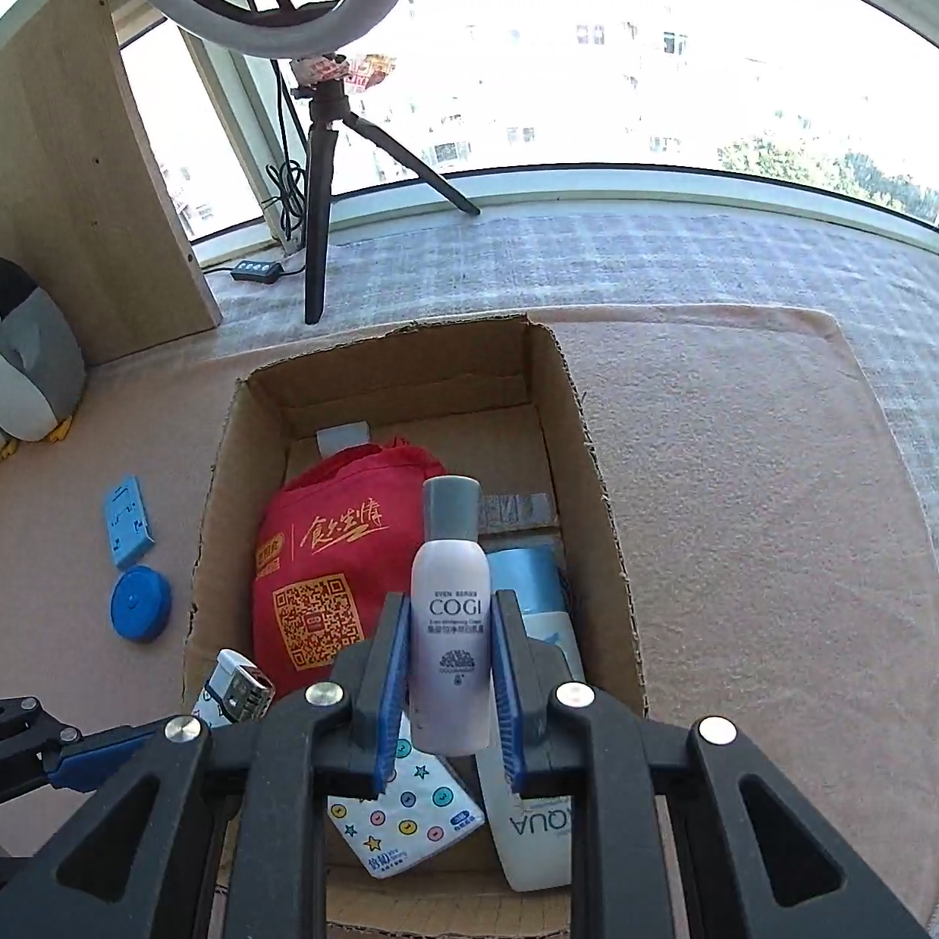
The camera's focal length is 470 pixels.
Q: Determine the physical width of the bottle at pixel (x=452, y=594). Give it in cm. Round it.
A: 2 centimetres.
Q: Between the bottle at pixel (x=452, y=594) and the blue round disc, which is at greater depth?
1. the bottle
2. the blue round disc
A: 2
Q: What's the camera depth reading for the cardboard box?
1. 48 centimetres
2. 26 centimetres
A: 2
